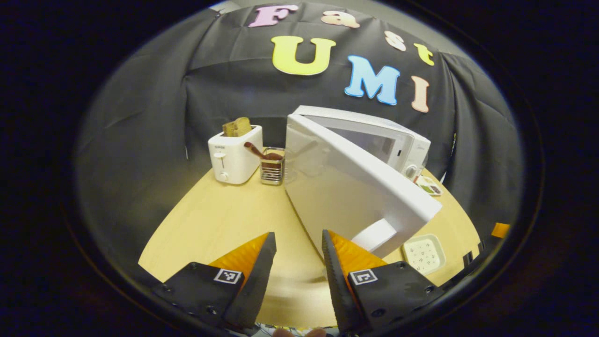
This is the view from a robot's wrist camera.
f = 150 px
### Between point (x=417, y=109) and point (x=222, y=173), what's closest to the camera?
Point (x=222, y=173)

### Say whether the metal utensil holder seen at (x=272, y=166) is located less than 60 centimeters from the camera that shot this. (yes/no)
Yes

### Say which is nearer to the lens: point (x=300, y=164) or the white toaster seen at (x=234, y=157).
Point (x=300, y=164)

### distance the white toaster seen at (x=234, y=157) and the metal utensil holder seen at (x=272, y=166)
Around 12.8 centimeters

